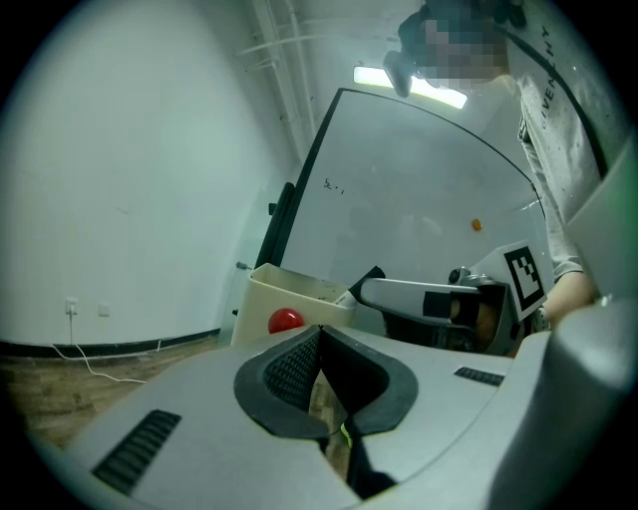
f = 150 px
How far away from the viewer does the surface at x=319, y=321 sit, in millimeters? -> about 134mm
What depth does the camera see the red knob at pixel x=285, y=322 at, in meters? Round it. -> about 0.12m
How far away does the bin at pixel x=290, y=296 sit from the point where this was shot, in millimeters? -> about 138mm
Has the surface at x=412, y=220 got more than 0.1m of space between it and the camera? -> yes
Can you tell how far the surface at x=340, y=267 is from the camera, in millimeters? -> about 255mm
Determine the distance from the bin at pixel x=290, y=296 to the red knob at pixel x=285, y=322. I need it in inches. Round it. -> about 1in
